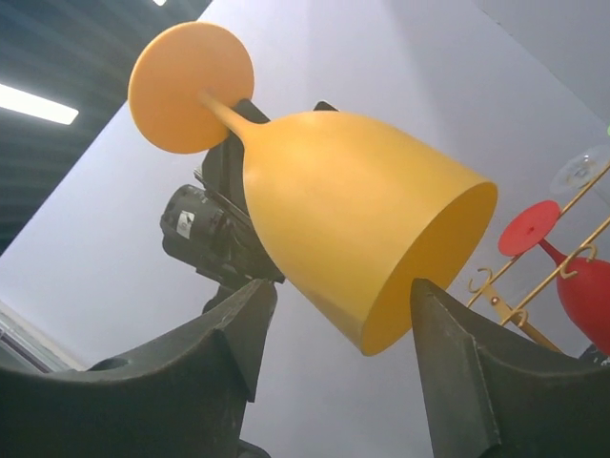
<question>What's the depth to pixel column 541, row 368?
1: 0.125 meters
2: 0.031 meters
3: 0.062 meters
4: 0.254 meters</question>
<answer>3</answer>
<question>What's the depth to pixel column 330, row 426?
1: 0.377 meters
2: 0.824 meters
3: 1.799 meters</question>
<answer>2</answer>
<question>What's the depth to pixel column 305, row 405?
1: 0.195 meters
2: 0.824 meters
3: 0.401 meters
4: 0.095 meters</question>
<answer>2</answer>
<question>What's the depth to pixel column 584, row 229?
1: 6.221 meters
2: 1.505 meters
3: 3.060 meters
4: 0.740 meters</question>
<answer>4</answer>
